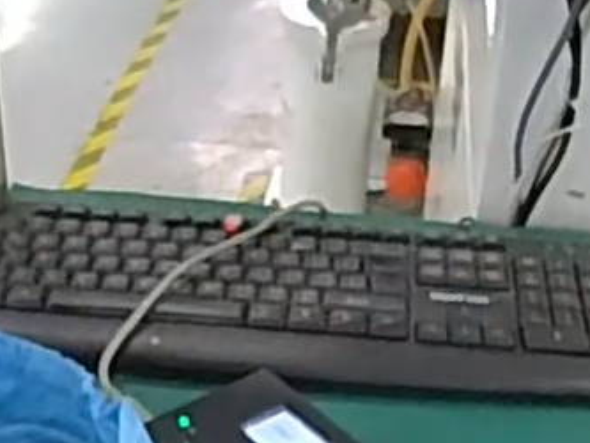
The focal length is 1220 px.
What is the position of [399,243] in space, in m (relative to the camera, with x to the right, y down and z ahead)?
(0.066, 0.014, 0.772)

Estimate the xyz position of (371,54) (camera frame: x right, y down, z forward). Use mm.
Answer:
(122, -268, 1985)

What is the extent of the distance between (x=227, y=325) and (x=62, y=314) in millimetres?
98

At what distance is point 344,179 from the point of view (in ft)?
6.806

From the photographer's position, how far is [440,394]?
2.173 feet

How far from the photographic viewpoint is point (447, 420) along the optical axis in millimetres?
646

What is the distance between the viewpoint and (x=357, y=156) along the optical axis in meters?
2.058

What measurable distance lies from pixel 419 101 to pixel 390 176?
0.134 m

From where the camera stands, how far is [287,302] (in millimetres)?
716

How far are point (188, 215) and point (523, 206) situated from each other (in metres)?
0.231

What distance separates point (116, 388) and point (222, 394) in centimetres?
5.8

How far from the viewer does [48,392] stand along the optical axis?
0.636m

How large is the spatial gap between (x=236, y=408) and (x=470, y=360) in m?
0.141

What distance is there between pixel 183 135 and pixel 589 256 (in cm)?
186.2

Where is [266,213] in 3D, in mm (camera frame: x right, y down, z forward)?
(-19, -5, 805)

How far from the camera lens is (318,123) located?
203.7 cm

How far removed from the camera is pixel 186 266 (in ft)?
2.437

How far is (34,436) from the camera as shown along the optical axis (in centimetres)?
62.4
